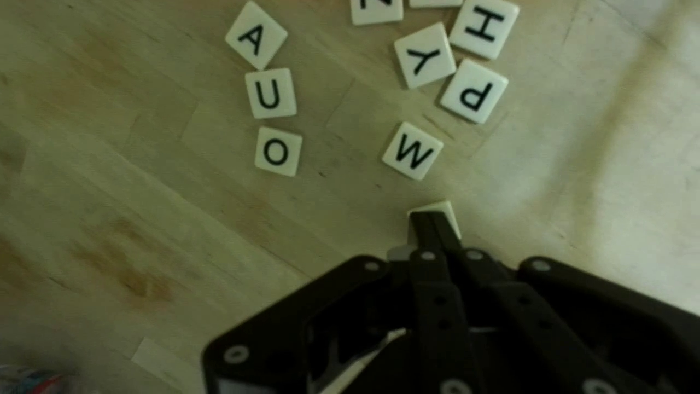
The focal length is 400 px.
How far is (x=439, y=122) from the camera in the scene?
16.0cm

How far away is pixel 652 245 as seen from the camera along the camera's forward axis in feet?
0.534

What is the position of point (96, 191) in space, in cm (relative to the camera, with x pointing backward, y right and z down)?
(-20.0, -12.8, -0.4)

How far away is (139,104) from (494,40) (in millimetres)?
151

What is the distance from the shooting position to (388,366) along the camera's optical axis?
0.085 m

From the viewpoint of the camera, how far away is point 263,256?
0.647ft

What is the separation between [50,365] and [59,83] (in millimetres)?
181

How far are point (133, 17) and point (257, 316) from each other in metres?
0.141

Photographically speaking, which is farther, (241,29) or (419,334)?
(241,29)

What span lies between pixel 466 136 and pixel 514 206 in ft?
0.119

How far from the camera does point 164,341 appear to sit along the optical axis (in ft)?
0.751

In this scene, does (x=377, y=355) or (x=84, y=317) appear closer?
(x=377, y=355)

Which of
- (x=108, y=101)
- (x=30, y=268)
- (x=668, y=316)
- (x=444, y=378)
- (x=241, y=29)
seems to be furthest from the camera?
(x=30, y=268)

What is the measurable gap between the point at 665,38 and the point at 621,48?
0.044 ft

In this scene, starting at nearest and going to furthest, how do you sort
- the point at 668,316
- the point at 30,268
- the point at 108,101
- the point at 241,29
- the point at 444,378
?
the point at 444,378 → the point at 668,316 → the point at 241,29 → the point at 108,101 → the point at 30,268

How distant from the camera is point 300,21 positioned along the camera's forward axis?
0.155m

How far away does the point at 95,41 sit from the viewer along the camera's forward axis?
172 millimetres

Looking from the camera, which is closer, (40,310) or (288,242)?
(288,242)

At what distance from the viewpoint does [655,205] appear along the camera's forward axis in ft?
0.515

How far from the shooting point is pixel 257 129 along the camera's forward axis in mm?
174

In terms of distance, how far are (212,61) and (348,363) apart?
0.130m

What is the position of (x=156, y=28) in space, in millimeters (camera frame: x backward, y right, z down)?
(-166, -81, -70)

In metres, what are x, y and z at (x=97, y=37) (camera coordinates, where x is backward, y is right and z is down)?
(-0.172, -0.109, -0.069)
